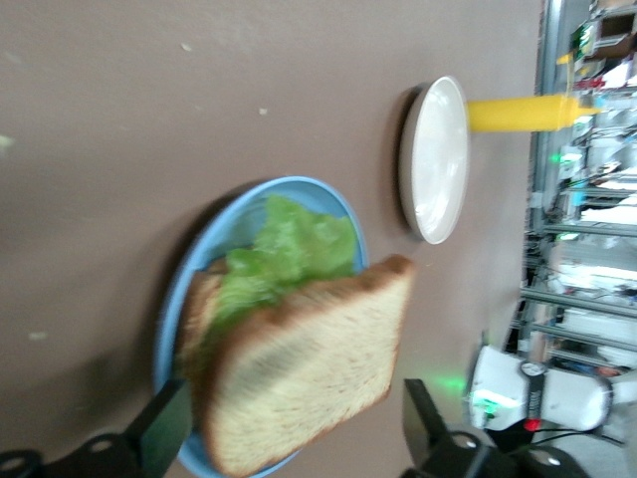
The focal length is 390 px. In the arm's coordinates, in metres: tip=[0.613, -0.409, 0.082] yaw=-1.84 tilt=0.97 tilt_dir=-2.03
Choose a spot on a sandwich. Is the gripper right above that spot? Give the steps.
Sandwich: at (282, 363)
Spot straight below the gripper: (237, 364)
Error right in the picture ≈ 0.023 m
Error up in the picture ≈ -0.009 m
Picture right, in the arm's axes = (cos(yaw), sin(yaw)) = (cos(-1.84), sin(-1.84)) = (-0.266, -0.964)
Picture up, in the arm's axes = (-sin(yaw), cos(yaw)) = (0.964, -0.266)
Move = error right * picture right + error up * picture up = 0.023 * (-0.266, -0.964) + (-0.009) * (0.964, -0.266) = (-0.015, -0.020) m
Target = tip + move = (0.613, -0.409) + (-0.015, -0.020) = (0.598, -0.429) m
Distance to move = sqrt((-0.015)^2 + (-0.020)^2) = 0.025 m
Lined up (within 0.02 m)? 0.025 >= 0.02, so no
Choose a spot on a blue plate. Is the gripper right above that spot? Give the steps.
Blue plate: at (233, 228)
Spot straight below the gripper: (237, 364)
Error right in the picture ≈ 0.037 m
Error up in the picture ≈ 0.056 m
Picture right, in the arm's axes = (cos(yaw), sin(yaw)) = (cos(-1.84), sin(-1.84)) = (-0.266, -0.964)
Picture up, in the arm's axes = (-sin(yaw), cos(yaw)) = (0.964, -0.266)
Move = error right * picture right + error up * picture up = 0.037 * (-0.266, -0.964) + 0.056 * (0.964, -0.266) = (0.044, -0.051) m
Target = tip + move = (0.613, -0.409) + (0.044, -0.051) = (0.657, -0.460) m
Distance to move = sqrt(0.044^2 + (-0.051)^2) = 0.067 m
Lined up (within 0.02 m)? 0.067 >= 0.02, so no
